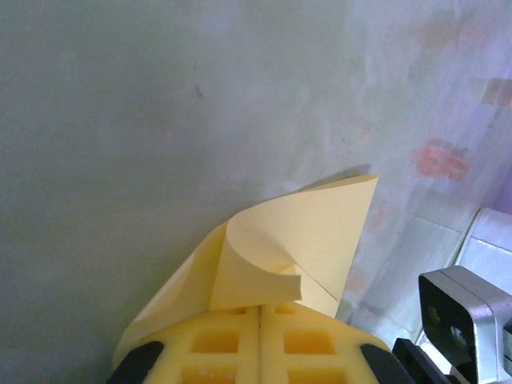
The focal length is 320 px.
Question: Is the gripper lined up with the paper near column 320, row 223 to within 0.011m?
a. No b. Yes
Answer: a.

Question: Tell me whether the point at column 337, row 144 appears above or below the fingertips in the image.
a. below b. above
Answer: b.

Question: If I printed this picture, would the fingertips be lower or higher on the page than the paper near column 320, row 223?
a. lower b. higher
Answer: a.

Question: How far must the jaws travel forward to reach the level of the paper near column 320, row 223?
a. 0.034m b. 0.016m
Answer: b.

